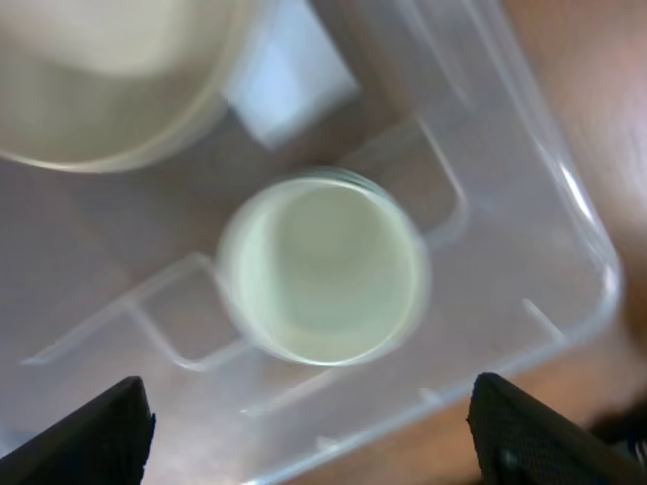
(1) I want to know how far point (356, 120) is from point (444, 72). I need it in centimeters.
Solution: 6.1
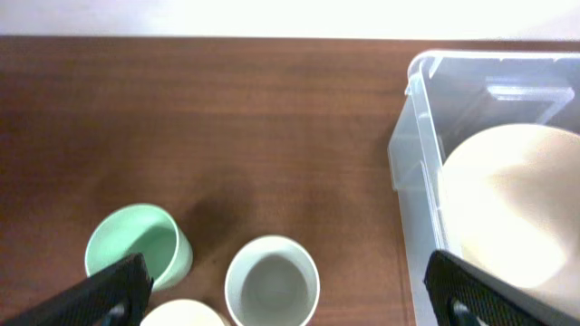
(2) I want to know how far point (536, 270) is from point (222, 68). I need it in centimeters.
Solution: 46.5
